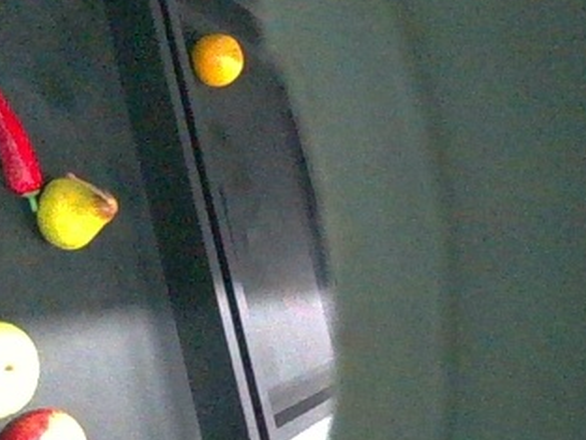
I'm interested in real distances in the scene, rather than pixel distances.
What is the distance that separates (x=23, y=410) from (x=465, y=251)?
2.192ft

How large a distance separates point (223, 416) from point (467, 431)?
0.85 meters

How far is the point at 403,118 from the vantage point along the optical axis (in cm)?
7.7

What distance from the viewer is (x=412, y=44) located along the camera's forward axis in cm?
7.3

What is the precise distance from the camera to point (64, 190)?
729 mm

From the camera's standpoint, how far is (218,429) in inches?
35.26

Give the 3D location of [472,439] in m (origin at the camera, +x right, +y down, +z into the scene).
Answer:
(0.019, 0.024, 0.078)

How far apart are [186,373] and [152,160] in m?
0.27

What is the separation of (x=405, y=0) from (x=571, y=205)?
2.5 centimetres

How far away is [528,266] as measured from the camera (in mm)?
73

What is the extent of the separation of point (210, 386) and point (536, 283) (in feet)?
2.83

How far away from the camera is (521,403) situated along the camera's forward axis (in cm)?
7.6

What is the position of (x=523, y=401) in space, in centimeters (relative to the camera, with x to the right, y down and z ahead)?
(2.4, 1.9, 7.5)

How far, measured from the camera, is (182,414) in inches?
34.59

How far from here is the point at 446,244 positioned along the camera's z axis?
0.08m

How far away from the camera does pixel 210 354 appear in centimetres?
91.0

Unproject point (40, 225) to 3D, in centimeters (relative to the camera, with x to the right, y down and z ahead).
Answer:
(-24.6, 0.6, 73.7)
